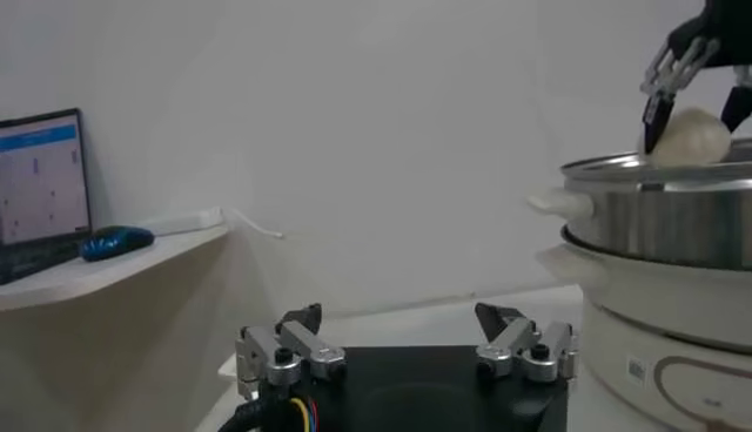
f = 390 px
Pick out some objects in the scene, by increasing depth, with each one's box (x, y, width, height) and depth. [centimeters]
1. white electric steamer pot: [529, 140, 223, 291], 28.8 cm
2. blue computer mouse: [80, 225, 74, 37], 48.0 cm
3. white power strip: [137, 207, 87, 29], 63.0 cm
4. laptop: [0, 109, 92, 175], 68.8 cm

